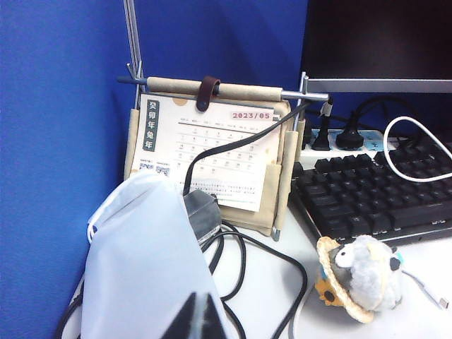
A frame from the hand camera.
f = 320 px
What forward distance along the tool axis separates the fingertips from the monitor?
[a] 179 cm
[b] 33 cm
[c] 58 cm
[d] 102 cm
b
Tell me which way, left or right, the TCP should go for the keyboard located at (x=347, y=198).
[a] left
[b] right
b
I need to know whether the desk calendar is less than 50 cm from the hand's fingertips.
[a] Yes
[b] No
a
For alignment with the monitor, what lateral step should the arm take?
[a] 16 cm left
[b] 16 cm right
b
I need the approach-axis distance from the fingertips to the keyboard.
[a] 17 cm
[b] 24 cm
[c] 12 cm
b
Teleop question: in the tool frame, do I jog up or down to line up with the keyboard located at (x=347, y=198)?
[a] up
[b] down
b
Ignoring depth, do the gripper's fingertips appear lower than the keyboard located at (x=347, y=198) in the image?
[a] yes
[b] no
a
